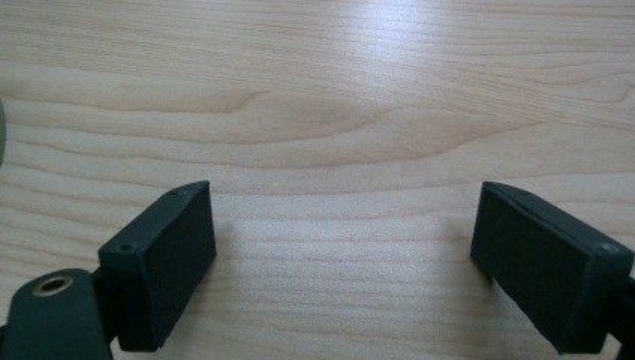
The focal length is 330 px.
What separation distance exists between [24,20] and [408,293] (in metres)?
0.208

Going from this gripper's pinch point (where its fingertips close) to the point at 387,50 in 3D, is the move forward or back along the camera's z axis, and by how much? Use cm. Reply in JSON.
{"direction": "forward", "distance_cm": 3.2}

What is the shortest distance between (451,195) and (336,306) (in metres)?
0.053

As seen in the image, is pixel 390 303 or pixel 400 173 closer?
pixel 390 303

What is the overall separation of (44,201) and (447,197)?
5.38 inches

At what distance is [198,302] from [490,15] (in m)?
0.175

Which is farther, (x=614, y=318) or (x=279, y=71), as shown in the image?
(x=279, y=71)

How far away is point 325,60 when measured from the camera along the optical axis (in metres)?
0.141

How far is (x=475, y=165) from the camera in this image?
11.6 centimetres

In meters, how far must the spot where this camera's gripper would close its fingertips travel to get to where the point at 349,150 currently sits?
0.018

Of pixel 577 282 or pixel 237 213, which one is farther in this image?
pixel 237 213

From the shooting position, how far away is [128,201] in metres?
0.110

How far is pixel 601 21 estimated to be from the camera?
153 mm

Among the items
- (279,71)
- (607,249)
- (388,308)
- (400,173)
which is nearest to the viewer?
(607,249)

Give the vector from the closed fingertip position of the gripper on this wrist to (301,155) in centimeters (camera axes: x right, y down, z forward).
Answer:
(-1.4, -1.5, 0.6)

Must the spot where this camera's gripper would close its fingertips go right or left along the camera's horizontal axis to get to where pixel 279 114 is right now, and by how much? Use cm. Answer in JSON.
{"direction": "left", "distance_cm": 2.3}

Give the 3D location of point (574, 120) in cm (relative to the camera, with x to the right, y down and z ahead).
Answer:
(10.0, -2.3, 12.5)

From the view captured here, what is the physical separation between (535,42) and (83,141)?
195mm

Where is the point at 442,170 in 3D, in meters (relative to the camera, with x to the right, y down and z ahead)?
(0.045, -0.003, 0.115)

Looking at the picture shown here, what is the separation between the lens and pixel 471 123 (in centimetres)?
12.5

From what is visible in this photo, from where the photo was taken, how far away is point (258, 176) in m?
0.114

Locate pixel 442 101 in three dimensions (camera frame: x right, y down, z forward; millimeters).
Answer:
(50, -31, 130)

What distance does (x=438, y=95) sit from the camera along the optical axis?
0.131 meters

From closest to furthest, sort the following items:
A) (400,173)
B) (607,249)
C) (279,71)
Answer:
(607,249) → (400,173) → (279,71)

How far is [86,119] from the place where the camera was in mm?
127

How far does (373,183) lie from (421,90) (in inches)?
1.92

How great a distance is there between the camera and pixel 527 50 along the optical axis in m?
0.144
